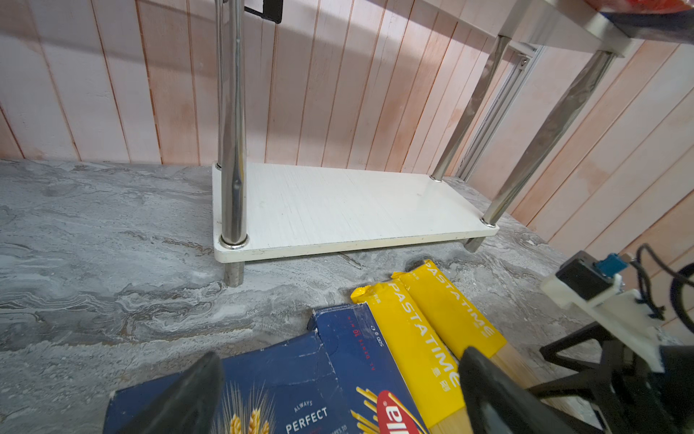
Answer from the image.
depth of the Barilla boxes located at (285, 368)
(Unit: inches)
Answer:
6.9 inches, roughly.
Tell me how far into the scene the spot at pixel (235, 214) sits, measured from the camera. (Unit: inches)
Answer:
About 9.4 inches.
Could you check which is nearer to the camera, the spot at pixel (394, 365) or the spot at pixel (153, 189)?
Answer:
The spot at pixel (394, 365) sits closer.
The spot at pixel (269, 83) or the spot at pixel (189, 213): which one is nearer the camera?
Answer:
Pretty sure it's the spot at pixel (189, 213).
